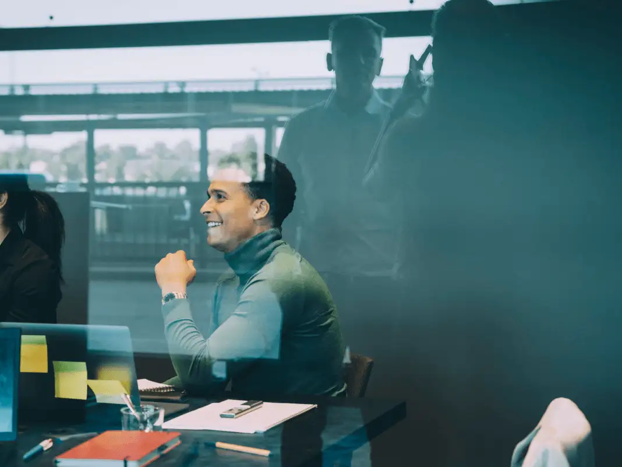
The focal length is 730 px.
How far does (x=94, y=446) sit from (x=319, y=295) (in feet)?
3.72

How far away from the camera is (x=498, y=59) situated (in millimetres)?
3450

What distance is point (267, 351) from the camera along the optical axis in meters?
2.38

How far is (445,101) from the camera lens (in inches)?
138

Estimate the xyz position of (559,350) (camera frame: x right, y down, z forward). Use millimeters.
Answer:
(1147, 537, 3376)

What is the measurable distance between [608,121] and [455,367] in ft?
4.39

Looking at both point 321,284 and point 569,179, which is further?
point 569,179

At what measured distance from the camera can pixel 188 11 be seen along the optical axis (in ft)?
12.5

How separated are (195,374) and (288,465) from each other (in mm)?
840

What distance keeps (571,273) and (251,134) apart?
169 centimetres

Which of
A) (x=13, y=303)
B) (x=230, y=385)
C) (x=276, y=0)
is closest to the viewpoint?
(x=230, y=385)

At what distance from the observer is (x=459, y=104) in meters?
3.49

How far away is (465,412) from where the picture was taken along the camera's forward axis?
348cm

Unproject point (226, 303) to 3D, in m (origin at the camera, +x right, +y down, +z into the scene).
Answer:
(-0.32, 0.27, 2.77)

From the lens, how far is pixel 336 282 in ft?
11.8

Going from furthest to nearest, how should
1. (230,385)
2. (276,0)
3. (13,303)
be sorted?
(276,0)
(13,303)
(230,385)

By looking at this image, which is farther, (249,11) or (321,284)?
(249,11)

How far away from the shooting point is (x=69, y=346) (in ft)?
6.03

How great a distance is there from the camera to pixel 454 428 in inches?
138

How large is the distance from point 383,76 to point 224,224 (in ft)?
3.85

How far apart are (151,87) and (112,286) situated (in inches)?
42.4

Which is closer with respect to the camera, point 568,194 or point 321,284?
point 321,284

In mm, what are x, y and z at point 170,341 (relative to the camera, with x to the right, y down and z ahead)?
(-455, 352, 2364)
